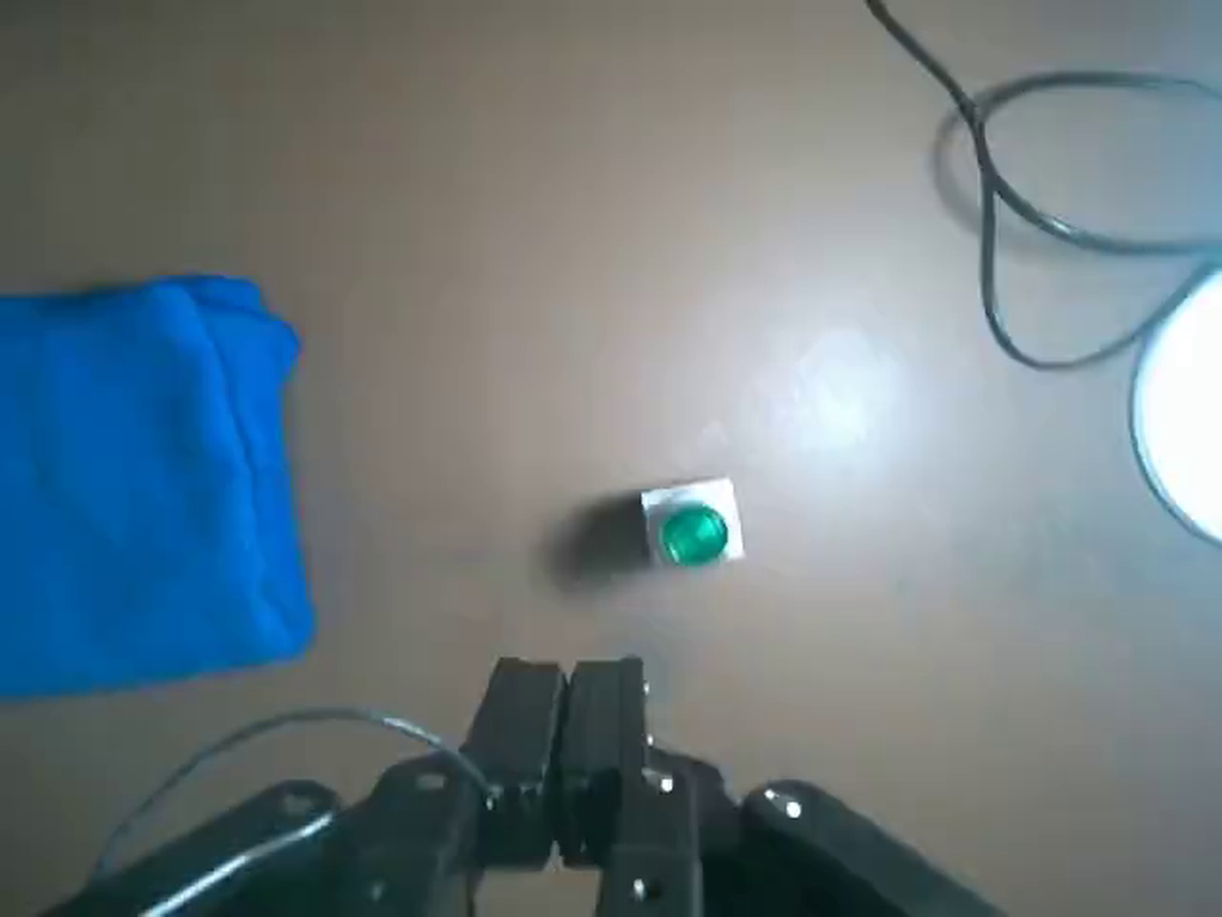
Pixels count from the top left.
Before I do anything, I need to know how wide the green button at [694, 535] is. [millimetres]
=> Approx. 24mm
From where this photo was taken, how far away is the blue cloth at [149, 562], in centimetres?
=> Approx. 32.2cm
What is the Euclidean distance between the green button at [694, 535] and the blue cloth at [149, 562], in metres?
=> Approx. 0.241m
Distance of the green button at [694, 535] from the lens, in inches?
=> Approx. 10.2in
